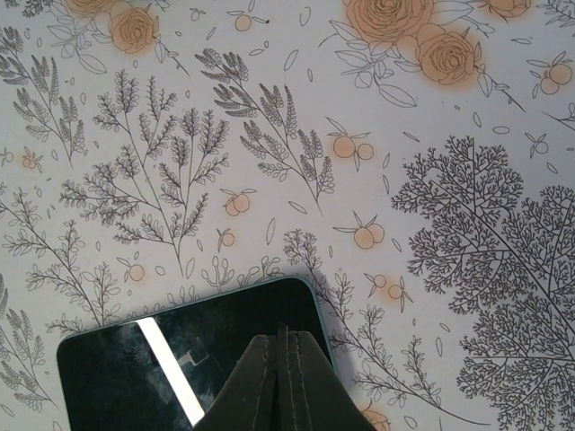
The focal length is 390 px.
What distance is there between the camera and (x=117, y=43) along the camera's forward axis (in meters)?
0.220

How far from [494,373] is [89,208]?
227mm

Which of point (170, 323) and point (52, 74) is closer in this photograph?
point (170, 323)

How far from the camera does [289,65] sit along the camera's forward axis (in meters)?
0.206

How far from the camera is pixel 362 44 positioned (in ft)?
0.660

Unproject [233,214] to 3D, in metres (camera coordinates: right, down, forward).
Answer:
(-0.029, -0.001, 0.204)

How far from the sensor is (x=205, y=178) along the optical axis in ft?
0.682

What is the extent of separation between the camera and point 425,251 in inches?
7.49

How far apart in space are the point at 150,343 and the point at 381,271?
124 mm

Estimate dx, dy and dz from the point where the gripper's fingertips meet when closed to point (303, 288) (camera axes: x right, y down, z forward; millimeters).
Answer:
(8, 1, 92)

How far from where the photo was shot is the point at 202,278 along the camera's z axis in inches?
8.04

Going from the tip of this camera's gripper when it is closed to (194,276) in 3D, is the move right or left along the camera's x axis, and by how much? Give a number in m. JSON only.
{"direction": "left", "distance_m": 0.049}

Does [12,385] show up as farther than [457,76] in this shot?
Yes

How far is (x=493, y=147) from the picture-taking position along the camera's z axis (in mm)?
189

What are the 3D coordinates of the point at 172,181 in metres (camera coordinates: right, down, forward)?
(-0.063, -0.018, 0.210)

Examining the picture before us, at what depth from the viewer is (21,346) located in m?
0.216

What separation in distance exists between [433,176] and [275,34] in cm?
11.2

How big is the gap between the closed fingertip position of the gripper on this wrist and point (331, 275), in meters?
0.103

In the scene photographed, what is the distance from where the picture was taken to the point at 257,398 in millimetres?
63

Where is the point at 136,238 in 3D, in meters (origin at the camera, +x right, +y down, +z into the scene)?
(-0.084, 0.013, 0.211)

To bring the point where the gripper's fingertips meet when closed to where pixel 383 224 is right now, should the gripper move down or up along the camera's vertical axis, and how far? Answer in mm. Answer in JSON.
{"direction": "up", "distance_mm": 31}

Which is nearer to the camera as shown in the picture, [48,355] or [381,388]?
[381,388]

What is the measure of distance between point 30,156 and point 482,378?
27.2cm

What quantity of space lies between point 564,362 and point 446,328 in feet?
0.176

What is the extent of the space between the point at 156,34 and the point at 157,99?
3.8 centimetres
